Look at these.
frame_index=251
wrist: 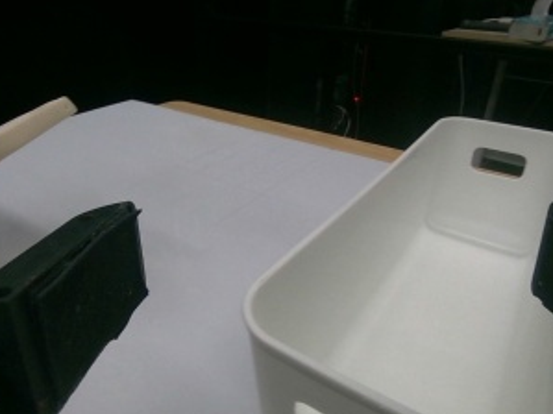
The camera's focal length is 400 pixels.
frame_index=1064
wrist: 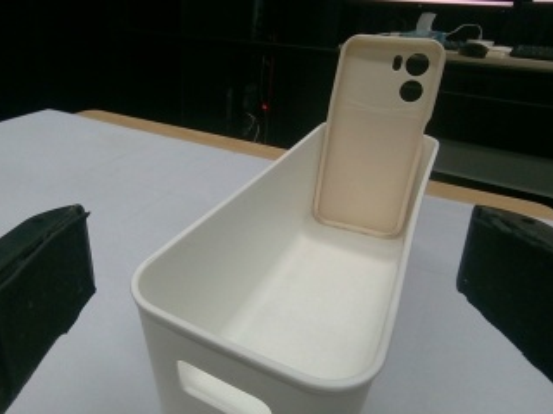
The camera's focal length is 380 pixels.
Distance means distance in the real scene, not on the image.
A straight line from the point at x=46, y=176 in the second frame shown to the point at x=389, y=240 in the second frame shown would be 38.6cm long.
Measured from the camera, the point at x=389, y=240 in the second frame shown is 36.1cm away.
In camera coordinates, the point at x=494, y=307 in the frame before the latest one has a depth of 26.3cm.
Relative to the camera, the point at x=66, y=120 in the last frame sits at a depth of 60.8cm.
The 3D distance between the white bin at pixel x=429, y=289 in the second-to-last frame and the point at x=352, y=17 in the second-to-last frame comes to 206.8cm.
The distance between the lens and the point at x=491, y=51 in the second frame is 136.9cm.
